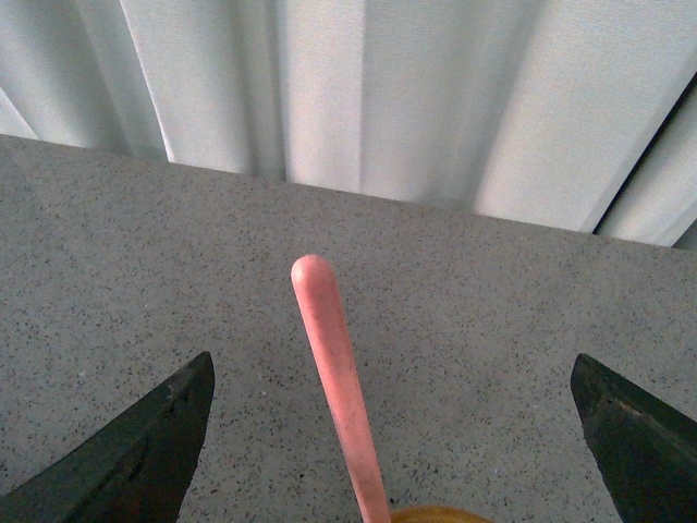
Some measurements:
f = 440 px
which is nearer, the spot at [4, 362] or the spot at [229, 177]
spot at [4, 362]
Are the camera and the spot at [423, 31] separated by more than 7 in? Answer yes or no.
Yes
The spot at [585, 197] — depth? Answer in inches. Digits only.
14.8
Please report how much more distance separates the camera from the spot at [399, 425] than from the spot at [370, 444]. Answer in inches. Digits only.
6.9
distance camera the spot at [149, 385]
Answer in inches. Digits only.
11.1
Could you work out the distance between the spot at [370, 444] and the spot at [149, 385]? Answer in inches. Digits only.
9.2
